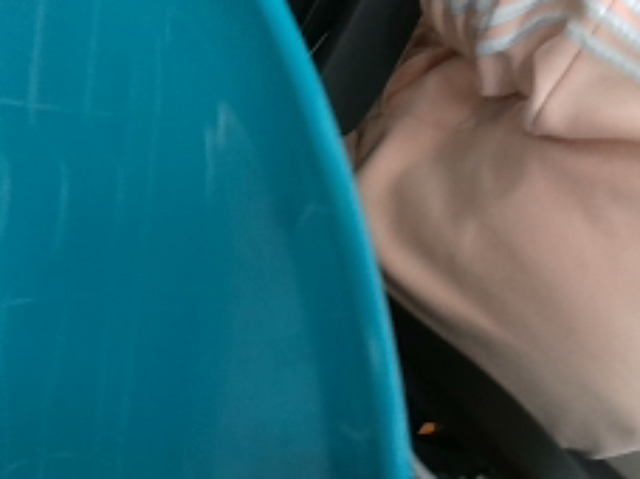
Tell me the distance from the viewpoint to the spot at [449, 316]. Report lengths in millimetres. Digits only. 672
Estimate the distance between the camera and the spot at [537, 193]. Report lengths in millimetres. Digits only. 607
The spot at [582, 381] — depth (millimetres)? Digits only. 630
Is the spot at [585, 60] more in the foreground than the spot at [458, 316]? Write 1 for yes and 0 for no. 1
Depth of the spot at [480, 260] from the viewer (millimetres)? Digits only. 640
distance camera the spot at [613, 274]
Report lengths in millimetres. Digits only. 583
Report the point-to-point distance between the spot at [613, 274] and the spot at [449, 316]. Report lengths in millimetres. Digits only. 136
